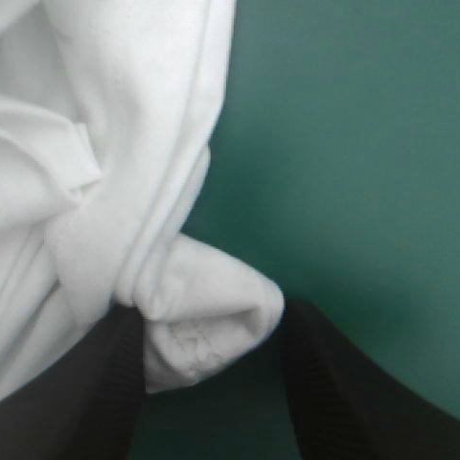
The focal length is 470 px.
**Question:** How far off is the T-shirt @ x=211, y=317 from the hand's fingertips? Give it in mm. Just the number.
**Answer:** 7

